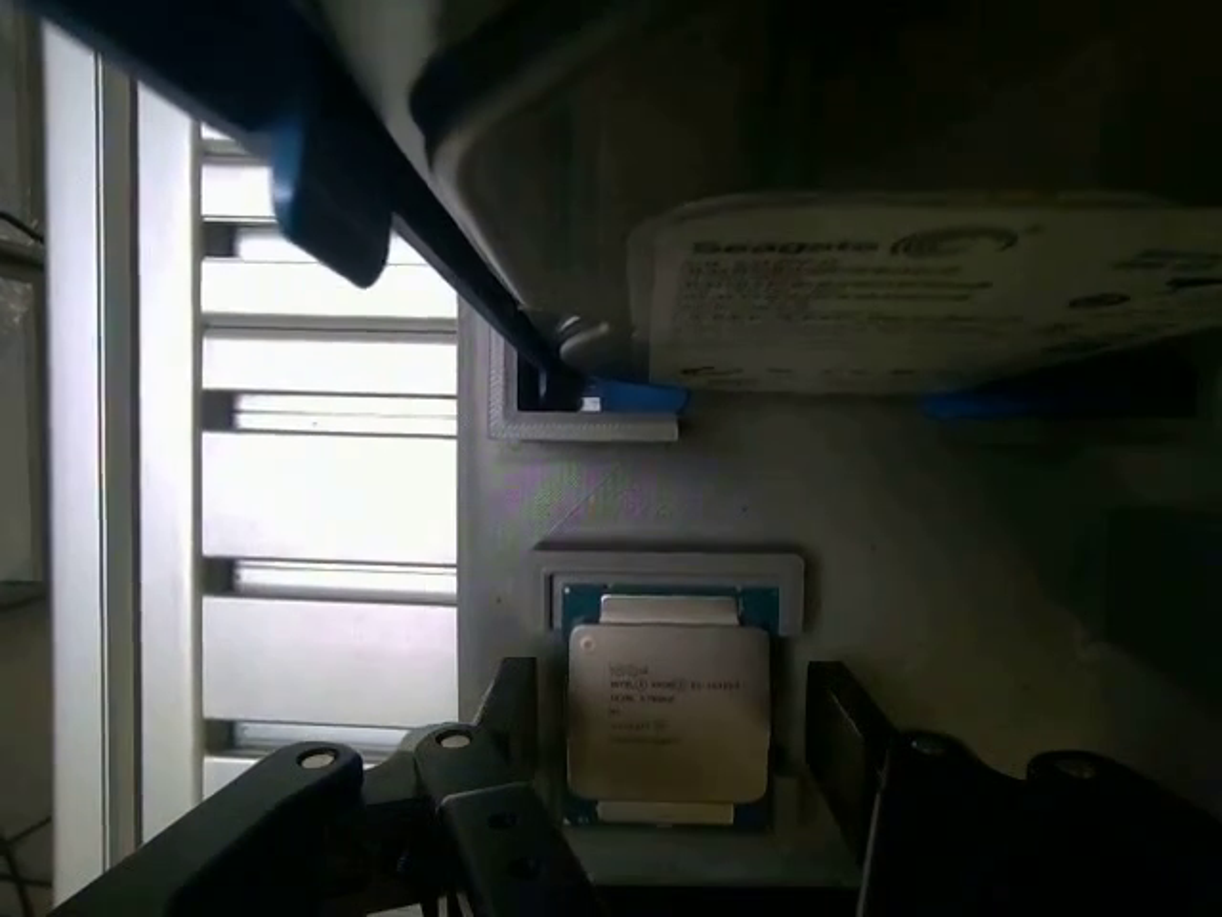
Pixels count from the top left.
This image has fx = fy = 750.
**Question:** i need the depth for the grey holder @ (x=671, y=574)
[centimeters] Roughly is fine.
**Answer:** 16 cm.

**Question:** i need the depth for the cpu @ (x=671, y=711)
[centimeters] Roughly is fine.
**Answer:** 16 cm.

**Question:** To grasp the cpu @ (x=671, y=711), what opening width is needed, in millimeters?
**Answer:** 42 mm.

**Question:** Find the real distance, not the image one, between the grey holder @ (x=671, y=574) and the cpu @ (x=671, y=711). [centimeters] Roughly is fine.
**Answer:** 3 cm.

